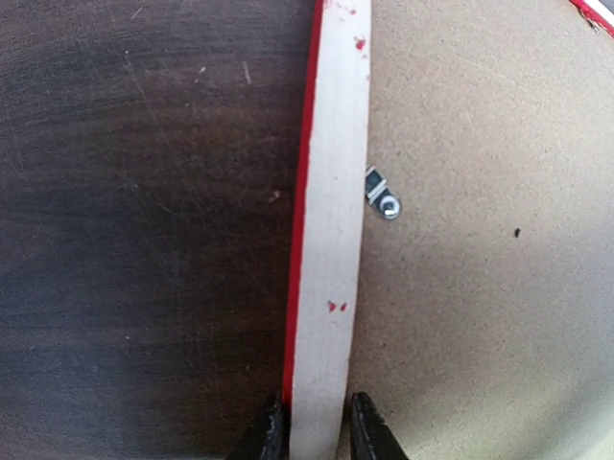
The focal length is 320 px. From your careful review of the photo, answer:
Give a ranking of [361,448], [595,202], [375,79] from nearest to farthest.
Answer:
1. [361,448]
2. [375,79]
3. [595,202]

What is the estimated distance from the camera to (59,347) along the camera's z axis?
0.08m

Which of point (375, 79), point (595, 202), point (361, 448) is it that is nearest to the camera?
point (361, 448)

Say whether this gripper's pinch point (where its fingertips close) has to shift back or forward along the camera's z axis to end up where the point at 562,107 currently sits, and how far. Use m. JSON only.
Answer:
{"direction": "forward", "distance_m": 0.018}

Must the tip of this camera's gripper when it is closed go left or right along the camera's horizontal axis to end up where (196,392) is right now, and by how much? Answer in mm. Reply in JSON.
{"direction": "left", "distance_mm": 41}

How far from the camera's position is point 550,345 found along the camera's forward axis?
0.11m

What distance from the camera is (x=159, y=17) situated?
3.47 inches

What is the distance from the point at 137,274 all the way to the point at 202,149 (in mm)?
44

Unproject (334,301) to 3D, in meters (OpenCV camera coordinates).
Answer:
(0.005, 0.016, 0.082)

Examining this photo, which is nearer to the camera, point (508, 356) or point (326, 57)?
point (326, 57)

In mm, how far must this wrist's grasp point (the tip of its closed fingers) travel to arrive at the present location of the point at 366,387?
17

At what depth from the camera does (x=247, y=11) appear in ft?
0.31

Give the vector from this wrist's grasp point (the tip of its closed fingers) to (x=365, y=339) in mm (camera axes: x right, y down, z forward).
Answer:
(14, -23, 1)

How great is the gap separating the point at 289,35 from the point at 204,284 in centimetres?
8.9

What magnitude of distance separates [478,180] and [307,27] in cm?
8.1

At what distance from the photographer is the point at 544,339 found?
110 millimetres

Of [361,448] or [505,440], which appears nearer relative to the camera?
[361,448]

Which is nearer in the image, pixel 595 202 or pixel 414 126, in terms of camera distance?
pixel 414 126

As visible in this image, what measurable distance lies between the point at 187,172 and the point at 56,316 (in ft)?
0.23

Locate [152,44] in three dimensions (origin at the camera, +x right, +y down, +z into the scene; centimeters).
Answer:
(-5.7, -6.8, 8.8)

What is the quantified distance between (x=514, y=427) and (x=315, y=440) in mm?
97

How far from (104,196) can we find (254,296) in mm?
59

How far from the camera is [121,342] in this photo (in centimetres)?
8.9

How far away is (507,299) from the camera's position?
0.10 m

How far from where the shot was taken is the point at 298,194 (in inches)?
3.35

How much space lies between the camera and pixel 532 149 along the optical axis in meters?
0.11

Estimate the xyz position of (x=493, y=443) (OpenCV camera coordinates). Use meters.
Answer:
(0.078, 0.089, 0.107)
